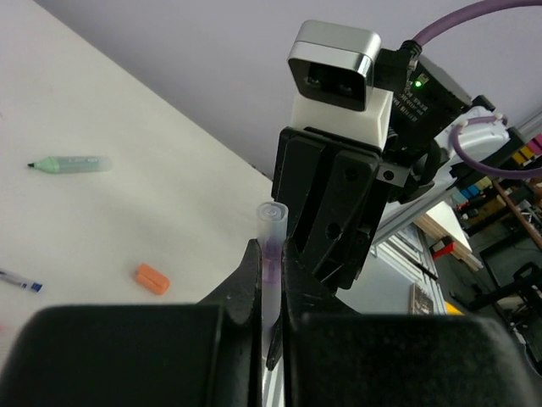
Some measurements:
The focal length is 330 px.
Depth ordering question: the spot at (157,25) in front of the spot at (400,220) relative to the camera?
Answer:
yep
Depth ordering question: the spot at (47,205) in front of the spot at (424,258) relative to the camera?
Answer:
yep
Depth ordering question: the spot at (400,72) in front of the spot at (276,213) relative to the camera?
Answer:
nope
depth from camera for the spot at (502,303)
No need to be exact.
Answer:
3406 mm
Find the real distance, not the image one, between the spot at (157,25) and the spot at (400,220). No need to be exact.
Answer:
698 mm
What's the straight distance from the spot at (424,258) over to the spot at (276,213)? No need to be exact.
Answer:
1034 mm
